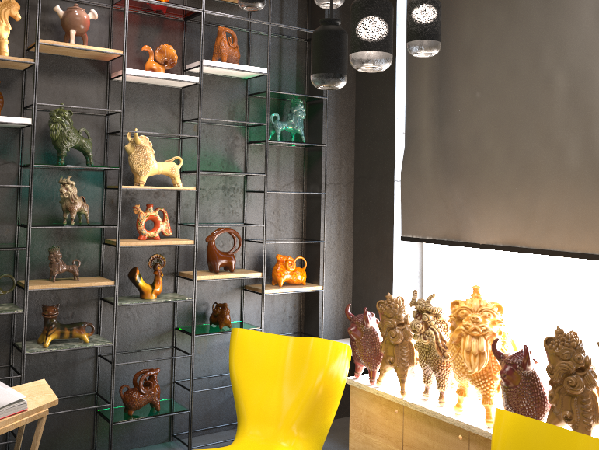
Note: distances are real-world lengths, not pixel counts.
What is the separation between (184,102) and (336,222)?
1403 mm

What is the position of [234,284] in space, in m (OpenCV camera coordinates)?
(-0.45, 0.40, 4.76)

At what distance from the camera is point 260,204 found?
4.84 metres

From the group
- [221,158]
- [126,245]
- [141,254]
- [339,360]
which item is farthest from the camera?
[221,158]

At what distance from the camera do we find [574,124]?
358cm

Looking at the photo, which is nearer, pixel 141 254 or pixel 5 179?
pixel 5 179

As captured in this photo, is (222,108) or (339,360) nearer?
(339,360)

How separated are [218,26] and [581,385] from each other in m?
2.94

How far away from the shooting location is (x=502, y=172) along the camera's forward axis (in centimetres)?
395

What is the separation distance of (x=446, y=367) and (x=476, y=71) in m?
1.73

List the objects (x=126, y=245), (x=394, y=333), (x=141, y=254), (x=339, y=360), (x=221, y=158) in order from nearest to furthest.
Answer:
1. (x=339, y=360)
2. (x=394, y=333)
3. (x=126, y=245)
4. (x=141, y=254)
5. (x=221, y=158)

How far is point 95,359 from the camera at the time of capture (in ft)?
13.9

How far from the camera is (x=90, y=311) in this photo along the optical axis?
4.20 m

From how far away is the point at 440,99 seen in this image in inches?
171

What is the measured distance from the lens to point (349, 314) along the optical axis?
13.4 feet

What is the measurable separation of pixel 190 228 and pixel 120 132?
0.88 m

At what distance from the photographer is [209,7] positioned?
4.53 m

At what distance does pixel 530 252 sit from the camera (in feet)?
12.6

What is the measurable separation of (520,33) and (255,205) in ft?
6.83

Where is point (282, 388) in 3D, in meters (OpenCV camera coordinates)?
(-0.09, 0.81, 3.53)

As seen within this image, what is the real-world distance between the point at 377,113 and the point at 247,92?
93cm

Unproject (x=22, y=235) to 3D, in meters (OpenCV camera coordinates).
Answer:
(-1.59, 0.06, 3.94)
